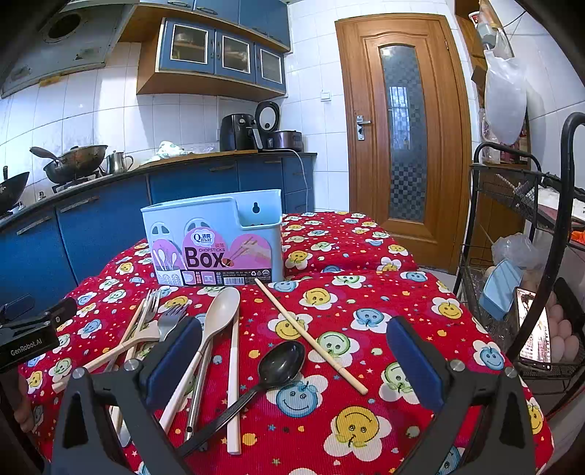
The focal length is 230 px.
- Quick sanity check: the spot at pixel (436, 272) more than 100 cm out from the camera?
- yes
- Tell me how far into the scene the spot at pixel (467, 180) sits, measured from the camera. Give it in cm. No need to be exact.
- 105 cm
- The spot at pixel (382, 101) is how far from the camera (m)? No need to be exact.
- 1.14 m
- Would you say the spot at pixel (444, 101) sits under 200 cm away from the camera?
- yes
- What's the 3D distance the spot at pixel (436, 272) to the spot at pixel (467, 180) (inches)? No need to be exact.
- 26 in
